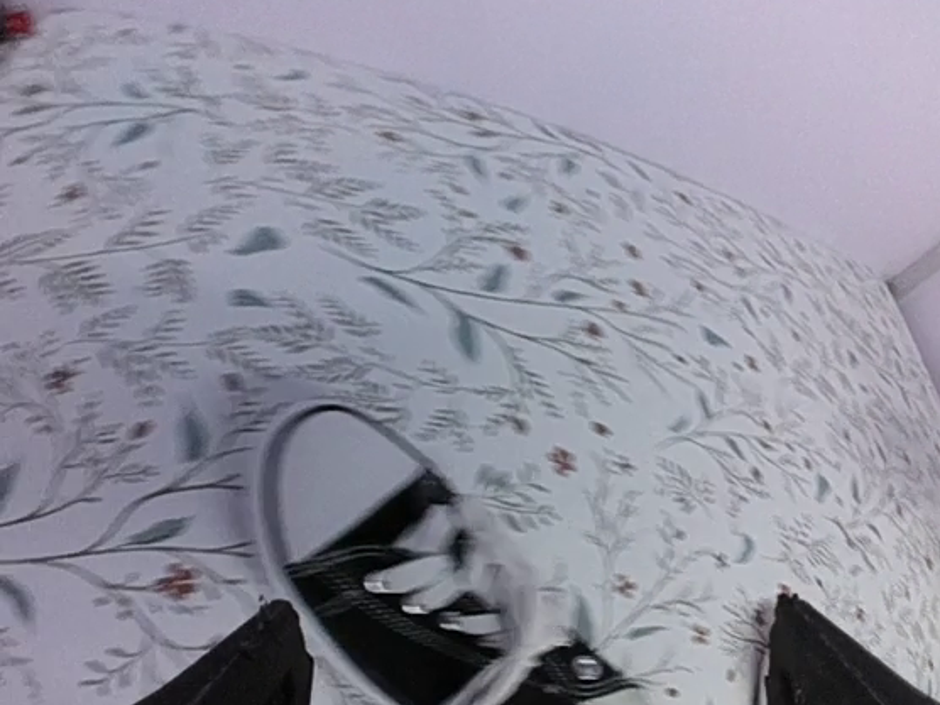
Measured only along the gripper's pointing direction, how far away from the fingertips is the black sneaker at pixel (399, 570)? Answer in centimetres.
9.8

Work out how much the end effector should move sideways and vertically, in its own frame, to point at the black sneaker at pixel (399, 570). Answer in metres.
left 0.057 / down 0.091

